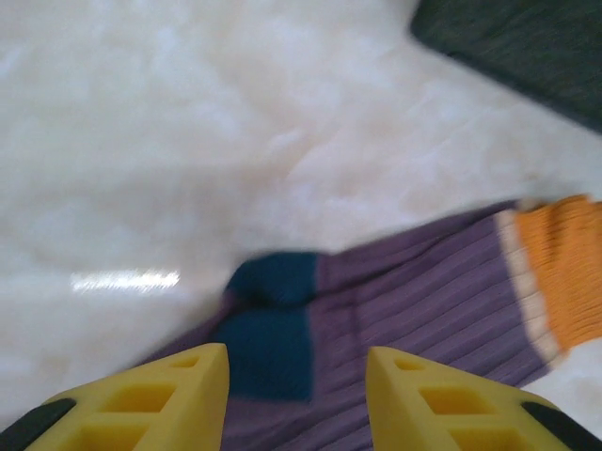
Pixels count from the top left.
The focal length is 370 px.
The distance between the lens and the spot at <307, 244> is 17.2 cm.
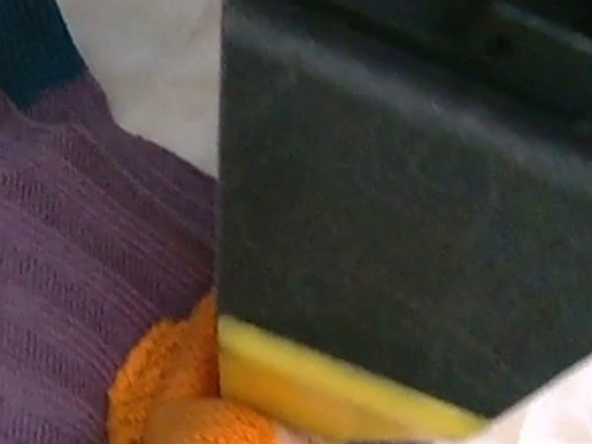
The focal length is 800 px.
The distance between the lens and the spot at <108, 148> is 15.2 cm.
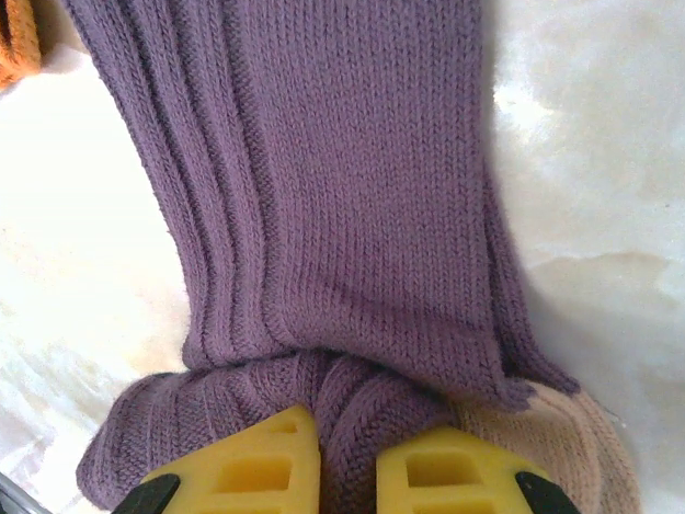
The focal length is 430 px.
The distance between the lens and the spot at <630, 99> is 6.5 cm.
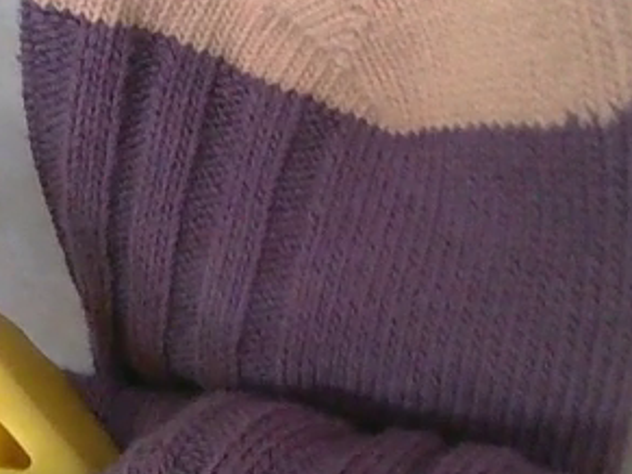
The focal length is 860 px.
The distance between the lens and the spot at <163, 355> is 11.3 cm.
